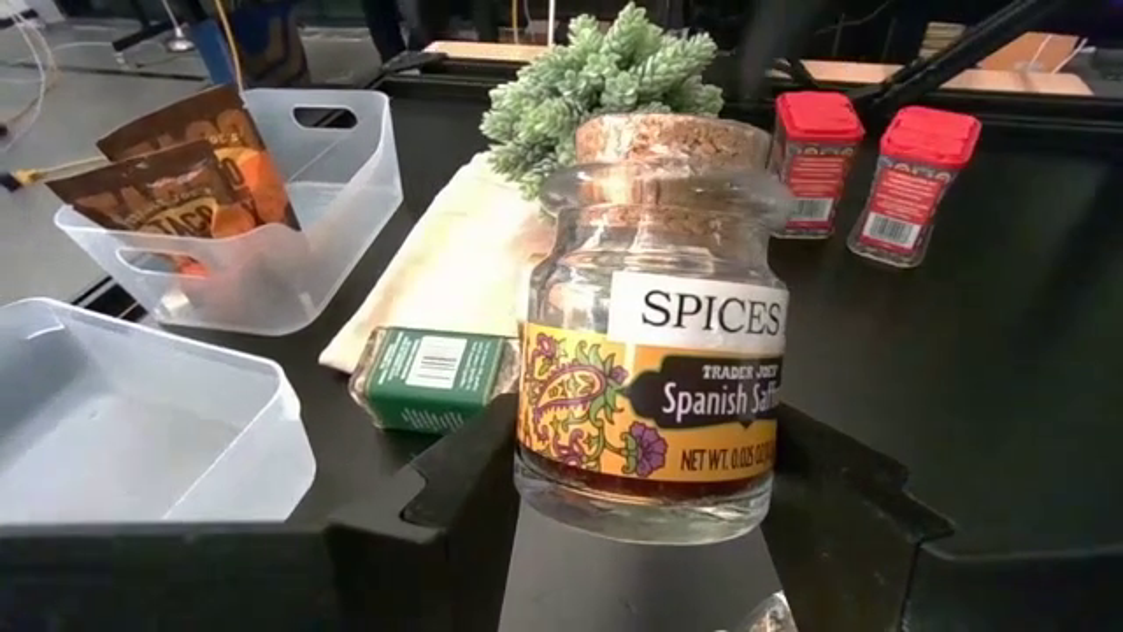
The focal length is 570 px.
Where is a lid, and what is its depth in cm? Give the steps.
Location: (816, 113)
Opposite edges: (779, 116), (857, 116)
Size in pixels = 857 - 779 = 78 px
True size ≈ 4.8 cm
Distance from the camera = focal length · true size / size in pixels = 570 · 4.8 / 78 = 35.1 cm
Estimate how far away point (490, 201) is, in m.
0.458
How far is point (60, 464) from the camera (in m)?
0.301
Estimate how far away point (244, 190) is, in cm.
34.0
